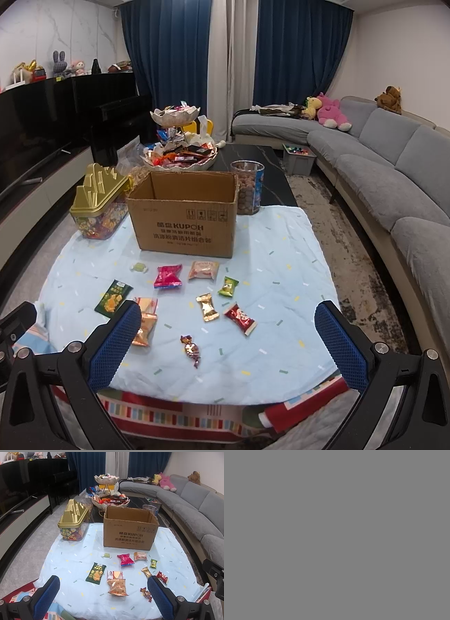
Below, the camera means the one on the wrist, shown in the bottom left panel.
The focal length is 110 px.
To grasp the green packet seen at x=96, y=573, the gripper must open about 4.9 cm.
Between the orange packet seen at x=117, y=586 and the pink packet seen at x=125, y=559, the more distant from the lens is the pink packet.
